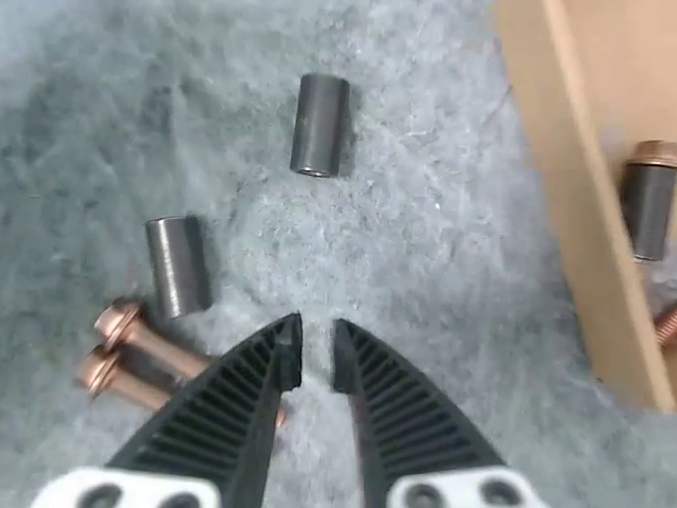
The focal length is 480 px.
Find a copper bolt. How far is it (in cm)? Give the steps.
Position in the image: (99, 373)
Endpoints: (84, 358), (145, 407)
Apparent size = √((145 − 84)² + (407 − 358)²) = 78 px
Real size ≈ 2.8 cm
Depth = focal length × real size ÷ apparent size = 480 × 2.8 ÷ 78 = 17.2 cm
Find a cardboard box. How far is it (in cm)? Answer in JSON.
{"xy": [593, 73], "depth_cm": 19.2}
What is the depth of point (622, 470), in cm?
20.0
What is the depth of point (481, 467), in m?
0.081
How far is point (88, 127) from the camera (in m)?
0.184
